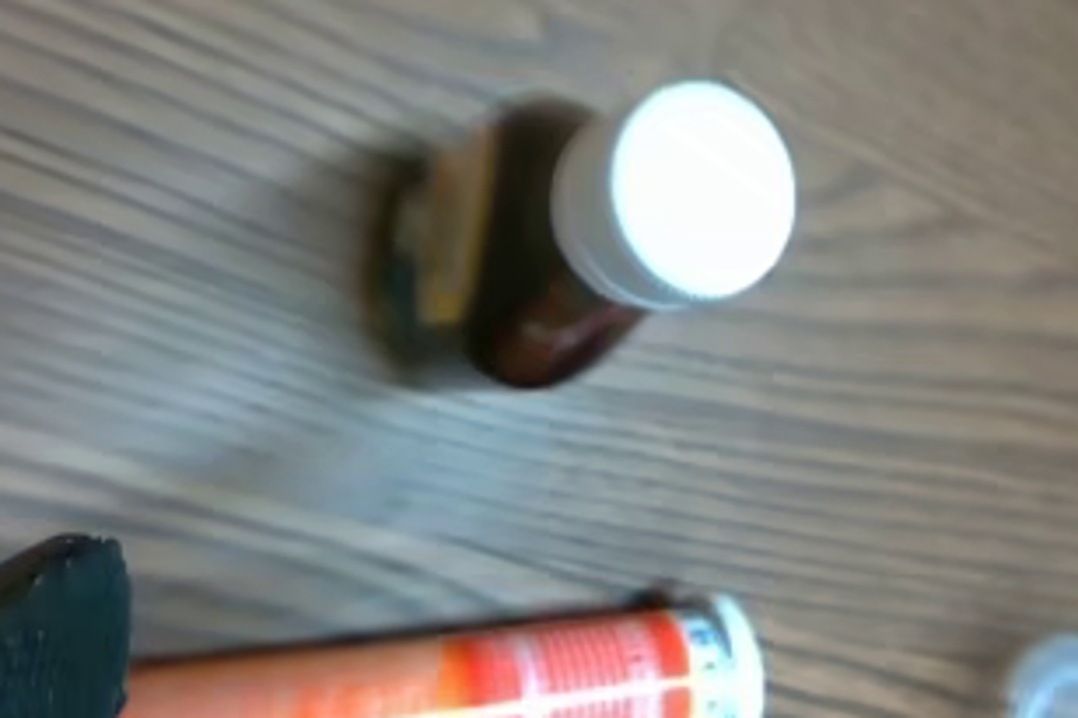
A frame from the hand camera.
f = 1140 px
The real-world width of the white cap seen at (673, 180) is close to 3 centimetres.
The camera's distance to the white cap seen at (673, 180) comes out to 15 centimetres.
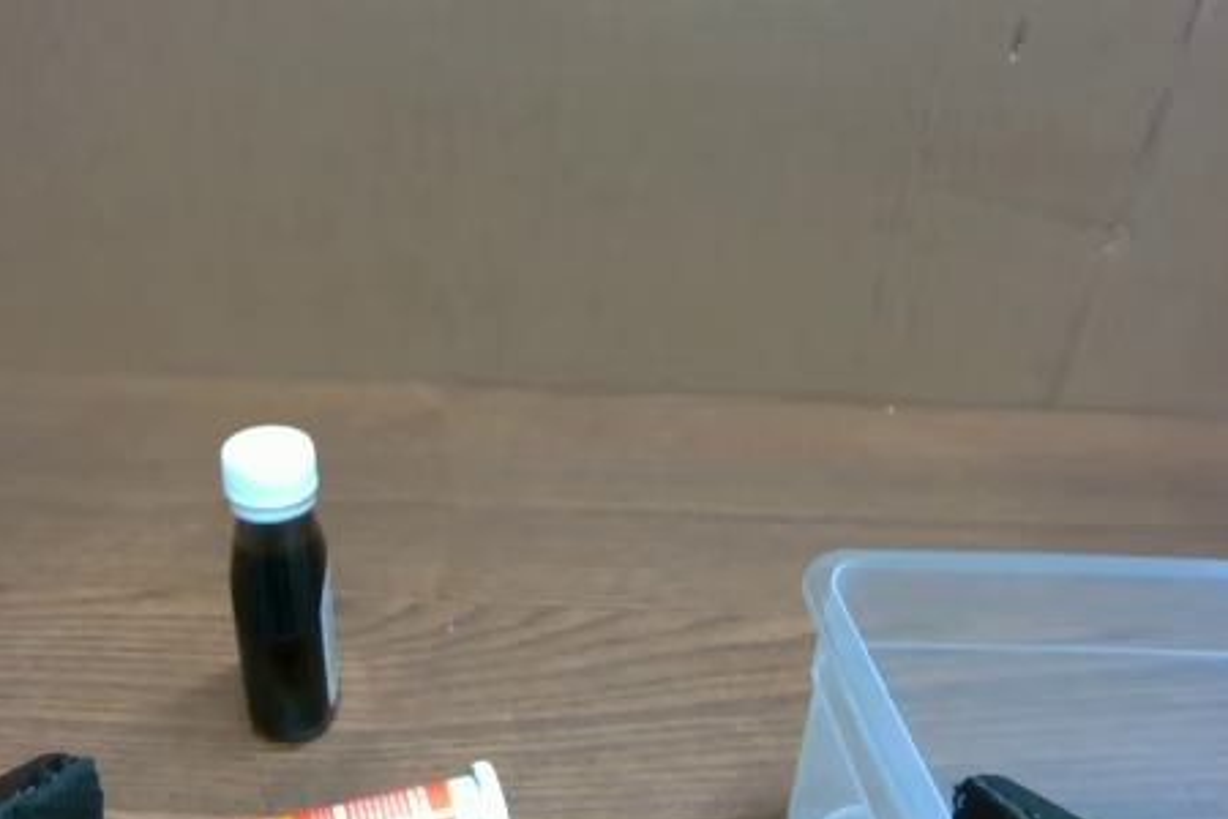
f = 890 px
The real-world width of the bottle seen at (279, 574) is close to 3 centimetres.
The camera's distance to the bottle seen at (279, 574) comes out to 29 centimetres.
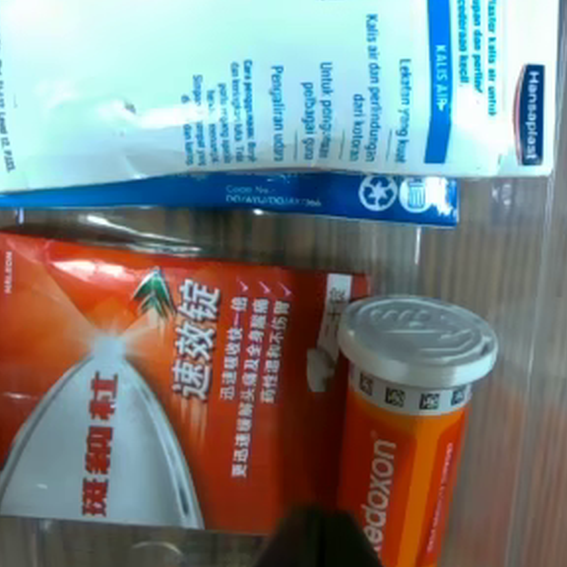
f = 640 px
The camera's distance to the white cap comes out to 14 centimetres.
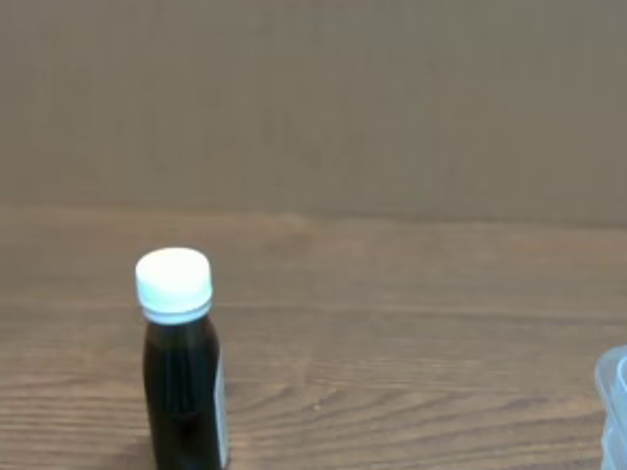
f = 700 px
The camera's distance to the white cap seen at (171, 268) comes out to 28 centimetres.
